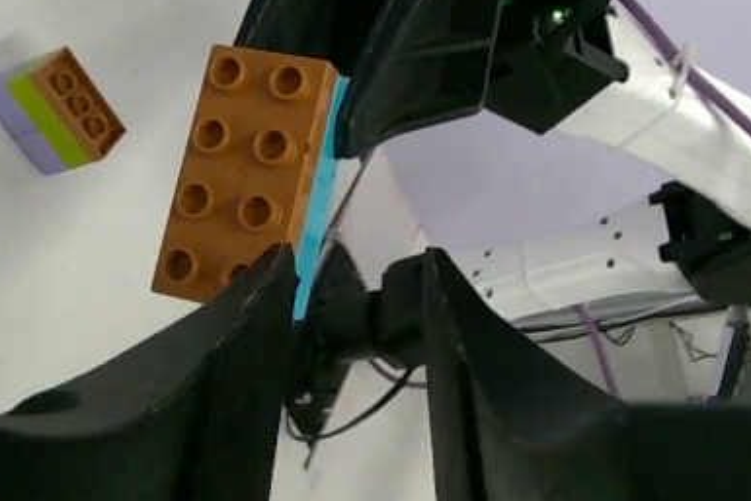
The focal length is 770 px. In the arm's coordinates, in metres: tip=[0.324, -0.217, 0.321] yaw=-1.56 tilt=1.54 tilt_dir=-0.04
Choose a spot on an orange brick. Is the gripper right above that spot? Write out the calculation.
Orange brick: pixel (264, 104)
Going straight down, the gripper lands: left of the picture
Gap right in the picture ≈ -0.003 m
Gap up in the picture ≈ 0.047 m
Picture right, in the arm's axes = (cos(yaw), sin(yaw)) = (cos(-1.56), sin(-1.56)) = (0.011, -1.000)
Picture up, in the arm's axes = (-sin(yaw), cos(yaw)) = (1.000, 0.011)
Move = gap right * picture right + gap up * picture up = -0.003 * (0.011, -1.000) + 0.047 * (1.000, 0.011) = (0.047, 0.004) m
Target = tip + move = (0.324, -0.217) + (0.047, 0.004) = (0.371, -0.213) m
Distance to move = sqrt(0.047^2 + 0.004^2) = 0.047 m
Lined up (within 0.02 m)? 0.047 >= 0.02, so no
